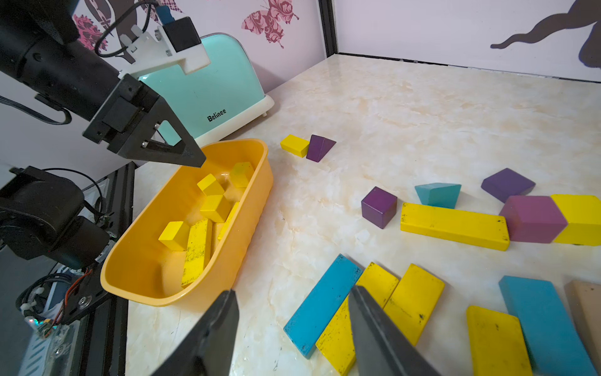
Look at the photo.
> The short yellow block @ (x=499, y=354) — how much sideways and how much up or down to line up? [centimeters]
Right 14.6cm / down 8.2cm
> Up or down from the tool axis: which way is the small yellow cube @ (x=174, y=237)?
Down
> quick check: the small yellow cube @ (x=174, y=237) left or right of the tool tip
Left
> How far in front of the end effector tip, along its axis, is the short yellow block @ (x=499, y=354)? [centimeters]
2.1cm
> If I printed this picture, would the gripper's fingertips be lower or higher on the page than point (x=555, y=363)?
Higher
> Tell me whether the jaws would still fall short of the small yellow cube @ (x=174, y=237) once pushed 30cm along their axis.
Nope
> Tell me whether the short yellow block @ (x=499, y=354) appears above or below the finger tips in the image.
Below
